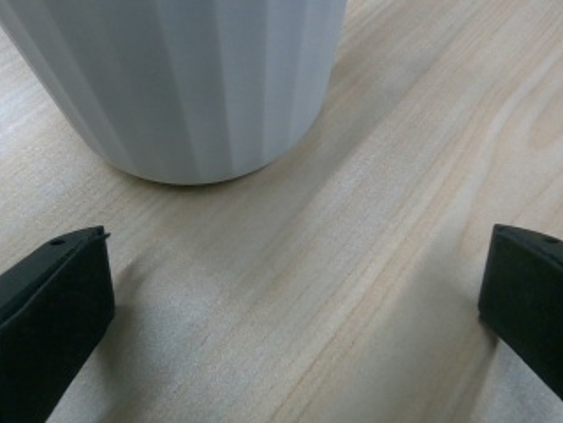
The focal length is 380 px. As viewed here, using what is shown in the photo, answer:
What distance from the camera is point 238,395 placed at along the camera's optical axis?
0.089m

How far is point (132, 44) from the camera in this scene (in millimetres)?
67

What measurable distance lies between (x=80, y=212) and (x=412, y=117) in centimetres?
11.1

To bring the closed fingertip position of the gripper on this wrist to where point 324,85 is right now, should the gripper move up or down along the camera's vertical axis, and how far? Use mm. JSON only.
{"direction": "up", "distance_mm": 44}

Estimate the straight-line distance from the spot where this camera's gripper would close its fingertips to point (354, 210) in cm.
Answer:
1.7

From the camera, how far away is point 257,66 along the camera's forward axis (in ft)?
0.263

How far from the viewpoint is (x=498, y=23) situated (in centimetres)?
15.7

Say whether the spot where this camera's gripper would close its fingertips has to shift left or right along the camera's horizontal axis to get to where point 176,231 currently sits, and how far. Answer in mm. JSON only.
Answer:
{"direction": "left", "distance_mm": 35}

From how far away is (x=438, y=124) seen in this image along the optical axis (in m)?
0.131

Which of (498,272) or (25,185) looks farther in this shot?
(25,185)

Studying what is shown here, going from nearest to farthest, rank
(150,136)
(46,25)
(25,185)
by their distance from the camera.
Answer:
(46,25)
(150,136)
(25,185)

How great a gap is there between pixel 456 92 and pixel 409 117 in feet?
0.074

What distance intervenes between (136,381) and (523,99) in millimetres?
153

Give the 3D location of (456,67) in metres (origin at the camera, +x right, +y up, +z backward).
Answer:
(0.065, 0.053, -0.144)

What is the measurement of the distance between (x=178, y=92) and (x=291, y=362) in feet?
0.222

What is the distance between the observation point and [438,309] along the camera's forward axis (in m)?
0.102

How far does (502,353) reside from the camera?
0.097m

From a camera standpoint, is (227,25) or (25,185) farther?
(25,185)

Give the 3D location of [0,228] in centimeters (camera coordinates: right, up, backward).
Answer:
(-8.1, -0.5, -10.5)

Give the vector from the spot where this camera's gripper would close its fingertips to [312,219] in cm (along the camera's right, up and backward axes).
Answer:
(0.3, 0.4, 0.1)

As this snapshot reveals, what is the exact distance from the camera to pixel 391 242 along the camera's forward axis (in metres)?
0.110

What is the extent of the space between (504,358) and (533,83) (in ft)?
0.334

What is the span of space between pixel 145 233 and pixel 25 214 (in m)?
0.037

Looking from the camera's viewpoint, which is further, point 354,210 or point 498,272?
point 354,210

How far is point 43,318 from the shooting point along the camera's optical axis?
0.061m

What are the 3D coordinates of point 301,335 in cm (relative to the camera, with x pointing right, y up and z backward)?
(0.5, -3.1, -9.6)

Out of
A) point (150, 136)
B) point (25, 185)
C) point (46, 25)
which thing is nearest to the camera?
point (46, 25)
